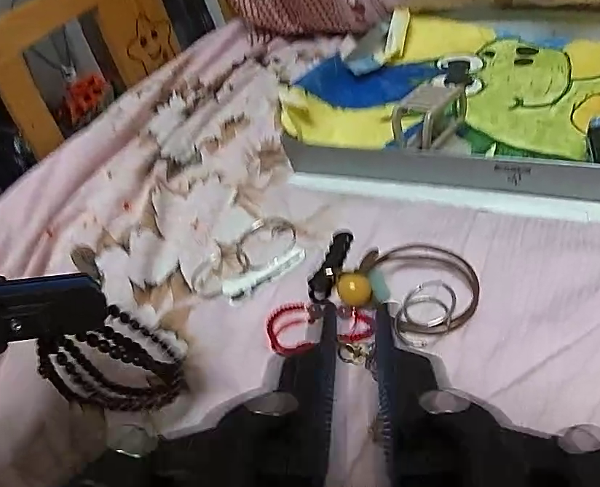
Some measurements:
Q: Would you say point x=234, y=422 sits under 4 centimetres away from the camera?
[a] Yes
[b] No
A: b
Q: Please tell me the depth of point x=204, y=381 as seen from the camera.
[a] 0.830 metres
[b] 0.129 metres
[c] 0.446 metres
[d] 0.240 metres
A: d
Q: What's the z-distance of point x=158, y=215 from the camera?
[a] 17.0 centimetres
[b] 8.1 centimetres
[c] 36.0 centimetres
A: c
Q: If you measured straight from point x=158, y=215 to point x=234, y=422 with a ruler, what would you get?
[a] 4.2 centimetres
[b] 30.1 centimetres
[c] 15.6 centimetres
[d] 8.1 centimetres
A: b
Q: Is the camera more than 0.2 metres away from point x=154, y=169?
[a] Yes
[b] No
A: a
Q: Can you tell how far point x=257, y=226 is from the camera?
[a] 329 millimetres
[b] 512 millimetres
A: a
